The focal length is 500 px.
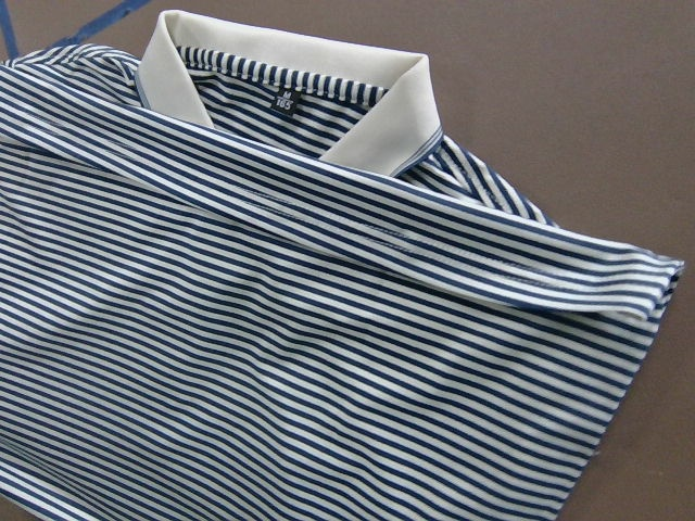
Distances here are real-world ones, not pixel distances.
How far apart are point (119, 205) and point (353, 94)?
15.9 centimetres

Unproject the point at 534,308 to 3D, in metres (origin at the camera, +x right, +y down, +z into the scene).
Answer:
(0.090, 0.024, 0.243)

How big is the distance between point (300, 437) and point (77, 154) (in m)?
0.218

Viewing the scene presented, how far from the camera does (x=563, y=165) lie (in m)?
0.244

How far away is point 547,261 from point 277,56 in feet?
0.589

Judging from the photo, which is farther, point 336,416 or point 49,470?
point 49,470

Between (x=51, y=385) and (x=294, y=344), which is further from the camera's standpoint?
(x=51, y=385)

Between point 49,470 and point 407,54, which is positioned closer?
point 407,54

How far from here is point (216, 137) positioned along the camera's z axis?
280mm

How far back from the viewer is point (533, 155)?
0.248m

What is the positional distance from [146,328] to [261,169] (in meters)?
0.123

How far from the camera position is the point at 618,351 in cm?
23.7

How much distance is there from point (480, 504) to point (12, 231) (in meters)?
0.336

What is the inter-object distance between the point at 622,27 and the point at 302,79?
160 millimetres

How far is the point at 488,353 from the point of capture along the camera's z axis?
9.99 inches

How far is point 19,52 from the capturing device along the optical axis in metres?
0.344

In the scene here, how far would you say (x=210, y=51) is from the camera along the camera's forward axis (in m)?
0.285

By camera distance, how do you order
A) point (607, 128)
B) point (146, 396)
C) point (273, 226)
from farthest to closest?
point (146, 396), point (273, 226), point (607, 128)

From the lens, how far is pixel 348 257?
269 mm

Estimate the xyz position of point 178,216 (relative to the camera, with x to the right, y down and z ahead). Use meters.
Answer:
(-0.101, -0.025, 0.297)

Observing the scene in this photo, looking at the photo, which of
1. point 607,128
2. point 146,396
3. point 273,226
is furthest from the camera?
point 146,396

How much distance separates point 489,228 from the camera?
249 mm

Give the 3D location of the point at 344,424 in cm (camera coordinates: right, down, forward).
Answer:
(-0.2, 9.0, 27.3)
